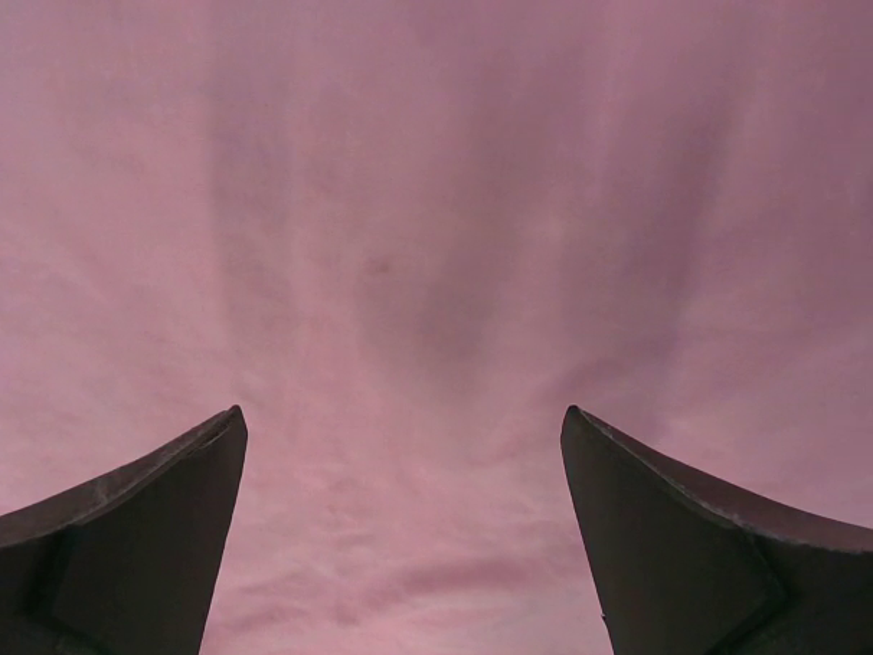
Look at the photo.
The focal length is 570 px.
Along the gripper's pointing direction, how far is the fingertip plane from the pink cloth @ (401, 226)?
7 centimeters
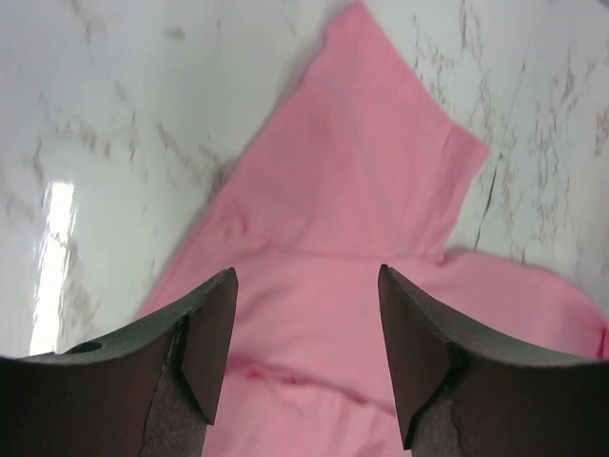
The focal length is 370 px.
Along the gripper's pointing direction, how far is the fingertip plane from the pink cloth @ (352, 183)?
13 centimeters
